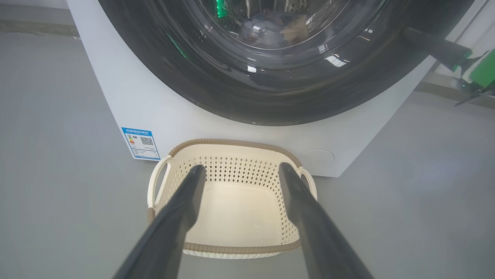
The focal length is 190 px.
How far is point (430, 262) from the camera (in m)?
0.413
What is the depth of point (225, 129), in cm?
40.8
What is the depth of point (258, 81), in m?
0.303
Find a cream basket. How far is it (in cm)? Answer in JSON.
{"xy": [243, 229], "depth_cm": 42.3}
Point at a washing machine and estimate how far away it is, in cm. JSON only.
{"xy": [239, 83], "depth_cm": 30.2}
